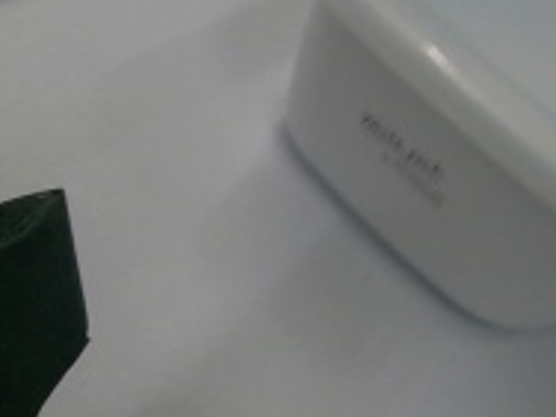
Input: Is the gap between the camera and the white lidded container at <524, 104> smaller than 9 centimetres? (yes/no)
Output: no
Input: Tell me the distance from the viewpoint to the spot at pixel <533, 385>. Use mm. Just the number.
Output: 168
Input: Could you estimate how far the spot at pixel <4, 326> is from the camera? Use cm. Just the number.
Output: 7.7
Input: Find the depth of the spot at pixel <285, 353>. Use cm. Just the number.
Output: 15.9
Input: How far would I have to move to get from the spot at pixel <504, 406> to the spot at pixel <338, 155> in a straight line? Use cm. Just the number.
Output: 8.1
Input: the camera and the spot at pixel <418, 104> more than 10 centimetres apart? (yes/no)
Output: yes
